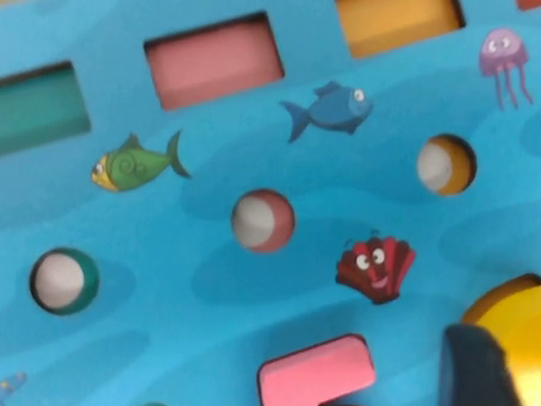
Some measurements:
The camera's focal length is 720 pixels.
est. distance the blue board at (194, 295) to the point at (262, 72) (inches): 2
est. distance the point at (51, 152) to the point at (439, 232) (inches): 3
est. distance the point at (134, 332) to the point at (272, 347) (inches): 1
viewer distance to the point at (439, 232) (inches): 6
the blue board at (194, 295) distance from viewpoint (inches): 6
